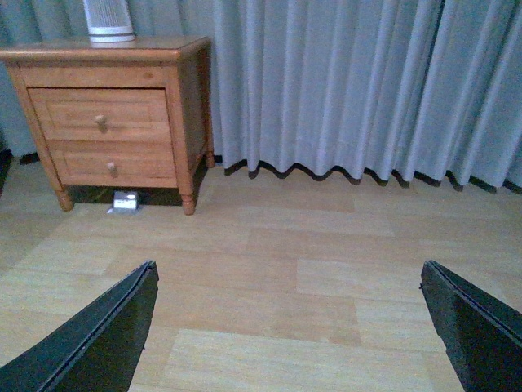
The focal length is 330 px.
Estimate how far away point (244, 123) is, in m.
1.116
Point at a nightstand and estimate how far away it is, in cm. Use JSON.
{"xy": [118, 112], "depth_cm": 86.1}
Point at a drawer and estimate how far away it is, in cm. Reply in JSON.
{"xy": [96, 114], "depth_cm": 86.6}
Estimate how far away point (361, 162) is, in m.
1.122
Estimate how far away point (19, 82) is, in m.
0.834
